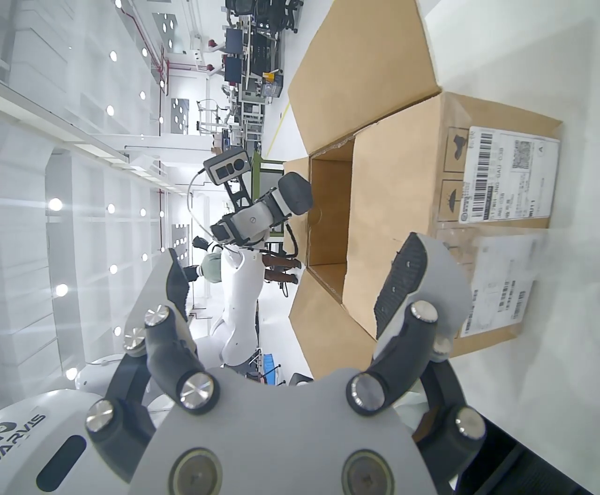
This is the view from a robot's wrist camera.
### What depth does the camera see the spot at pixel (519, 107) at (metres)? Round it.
0.22

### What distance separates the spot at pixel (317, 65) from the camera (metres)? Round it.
0.28

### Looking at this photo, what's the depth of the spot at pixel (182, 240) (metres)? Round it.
6.99

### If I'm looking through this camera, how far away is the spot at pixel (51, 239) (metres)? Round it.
3.71

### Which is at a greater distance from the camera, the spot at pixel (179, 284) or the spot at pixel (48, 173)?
spot at pixel (48, 173)

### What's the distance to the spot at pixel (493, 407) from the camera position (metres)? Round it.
0.26

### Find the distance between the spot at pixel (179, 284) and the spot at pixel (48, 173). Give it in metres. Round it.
5.63

